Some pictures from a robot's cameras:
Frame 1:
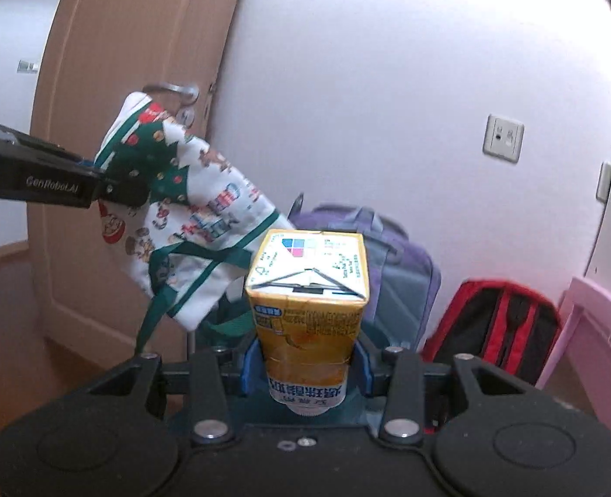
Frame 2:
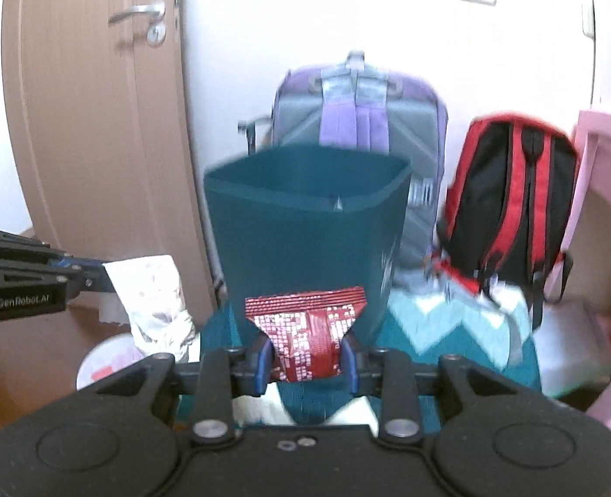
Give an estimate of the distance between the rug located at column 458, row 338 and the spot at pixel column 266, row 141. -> 63.7 cm.
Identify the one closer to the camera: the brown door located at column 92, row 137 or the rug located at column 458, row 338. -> The rug.
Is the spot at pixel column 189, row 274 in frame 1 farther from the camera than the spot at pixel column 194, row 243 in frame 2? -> No.
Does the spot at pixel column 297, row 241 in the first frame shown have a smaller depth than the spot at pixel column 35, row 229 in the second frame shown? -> Yes.
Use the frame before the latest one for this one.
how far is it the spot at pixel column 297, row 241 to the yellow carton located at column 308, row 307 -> 3.3 cm.
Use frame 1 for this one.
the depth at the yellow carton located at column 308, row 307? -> 10.4 cm.
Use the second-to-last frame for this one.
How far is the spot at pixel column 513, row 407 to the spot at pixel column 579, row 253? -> 74.5 cm.
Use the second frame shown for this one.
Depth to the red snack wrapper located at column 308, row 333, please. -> 13.4 cm.
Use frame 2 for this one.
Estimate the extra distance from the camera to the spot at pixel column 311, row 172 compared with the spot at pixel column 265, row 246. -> 18.1 cm.
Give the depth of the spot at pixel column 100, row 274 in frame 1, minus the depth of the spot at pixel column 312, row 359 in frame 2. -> 78.9 cm.
